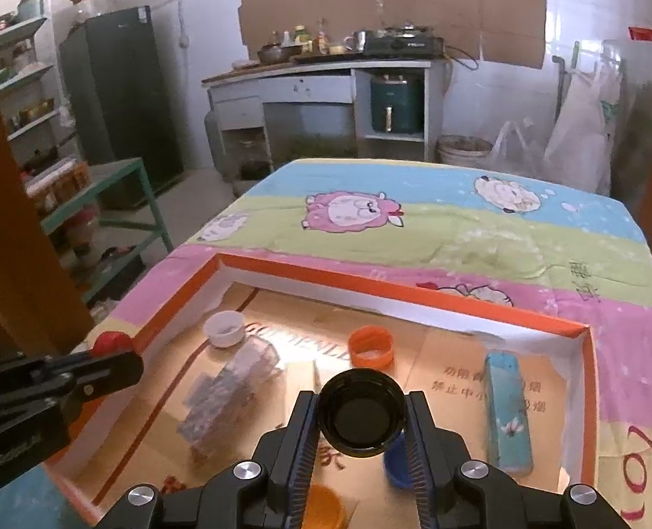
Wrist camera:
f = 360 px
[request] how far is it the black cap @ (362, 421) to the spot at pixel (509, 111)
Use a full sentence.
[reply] The distance separating the black cap @ (362, 421) and the spot at pixel (509, 111) is roughly 193.2 cm.
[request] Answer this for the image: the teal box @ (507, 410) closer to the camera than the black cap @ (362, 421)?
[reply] No
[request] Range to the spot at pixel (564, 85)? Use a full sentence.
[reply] The estimated depth of the spot at pixel (564, 85) from the camera is 135.4 cm.
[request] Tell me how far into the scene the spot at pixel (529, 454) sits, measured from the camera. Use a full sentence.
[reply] The distance between the lens and the spot at pixel (529, 454) is 14.1 cm.
